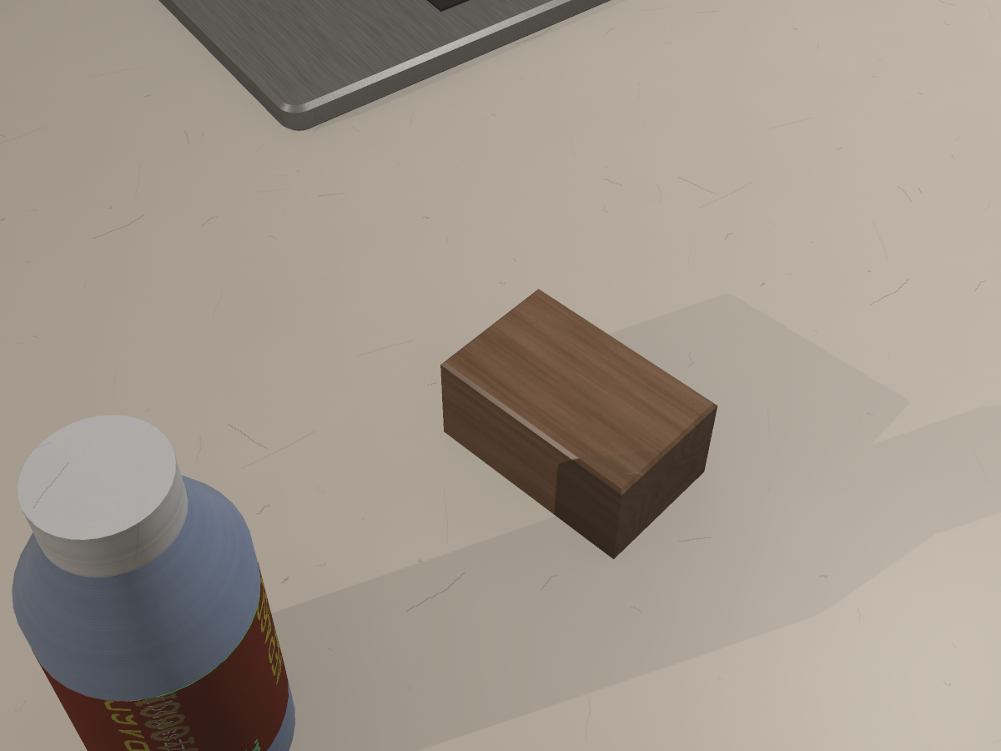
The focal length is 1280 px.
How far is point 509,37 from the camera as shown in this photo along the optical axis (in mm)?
523

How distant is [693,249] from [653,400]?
105mm

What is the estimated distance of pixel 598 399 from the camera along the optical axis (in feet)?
1.180

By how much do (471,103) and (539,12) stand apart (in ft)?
0.182

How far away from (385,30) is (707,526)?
25.4cm

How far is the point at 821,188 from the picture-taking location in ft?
1.540

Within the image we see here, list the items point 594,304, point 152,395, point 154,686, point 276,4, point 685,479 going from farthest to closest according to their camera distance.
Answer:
point 276,4, point 594,304, point 152,395, point 685,479, point 154,686

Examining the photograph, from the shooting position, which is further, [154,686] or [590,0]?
[590,0]

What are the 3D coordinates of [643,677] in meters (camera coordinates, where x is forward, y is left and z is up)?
(0.340, -0.038, -0.080)

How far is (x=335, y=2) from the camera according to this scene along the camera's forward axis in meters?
0.527

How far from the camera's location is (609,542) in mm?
359

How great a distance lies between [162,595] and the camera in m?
0.254

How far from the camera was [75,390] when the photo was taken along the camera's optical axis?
1.328 ft

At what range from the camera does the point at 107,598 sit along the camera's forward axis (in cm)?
25.1

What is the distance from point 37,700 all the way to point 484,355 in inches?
5.98

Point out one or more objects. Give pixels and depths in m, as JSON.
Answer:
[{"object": "bottle", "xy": [146, 597], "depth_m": 0.253}]

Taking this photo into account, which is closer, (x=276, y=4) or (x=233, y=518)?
(x=233, y=518)

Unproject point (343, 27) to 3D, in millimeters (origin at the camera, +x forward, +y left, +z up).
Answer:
(515, 63, 140)
